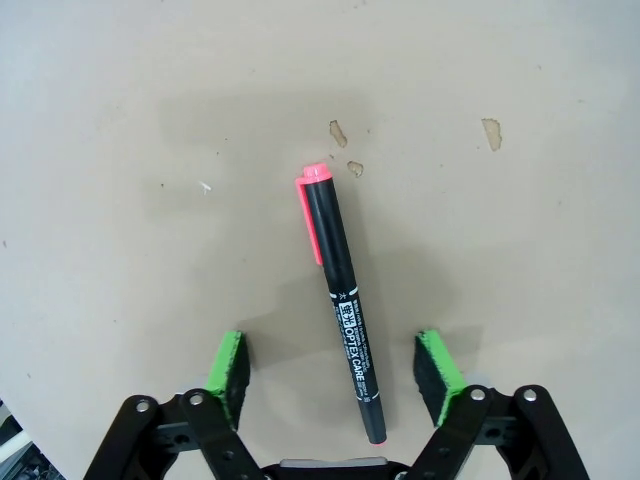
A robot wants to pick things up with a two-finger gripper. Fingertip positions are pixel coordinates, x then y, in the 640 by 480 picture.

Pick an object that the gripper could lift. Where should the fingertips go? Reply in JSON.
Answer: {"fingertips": [[315, 335], [393, 318]]}

